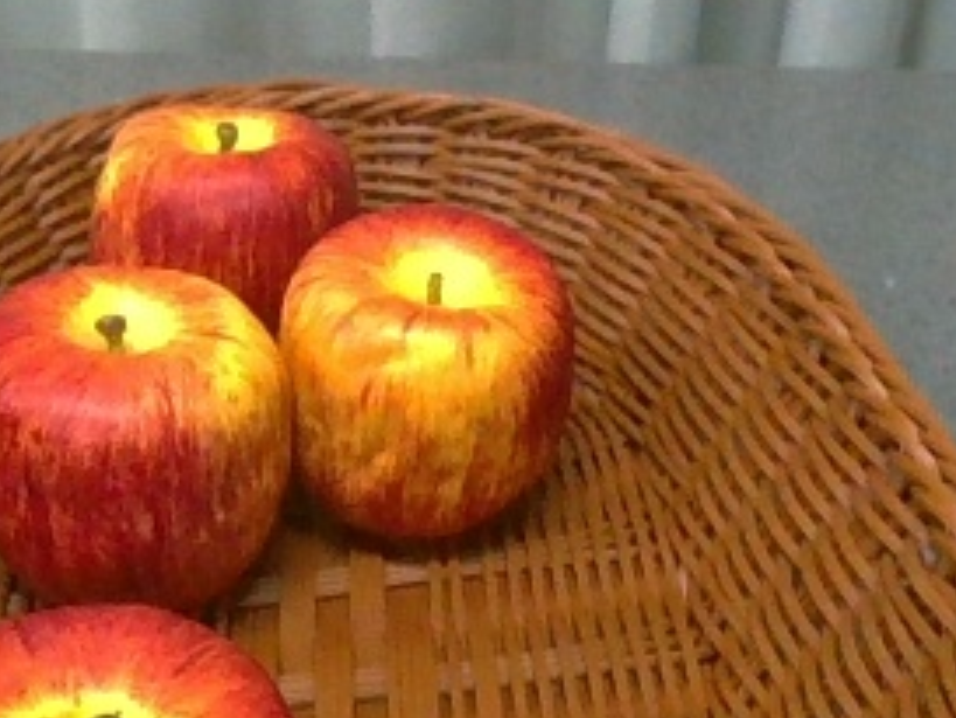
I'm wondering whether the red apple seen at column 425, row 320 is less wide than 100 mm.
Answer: yes
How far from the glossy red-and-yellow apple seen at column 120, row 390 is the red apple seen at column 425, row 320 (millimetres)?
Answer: 66 mm
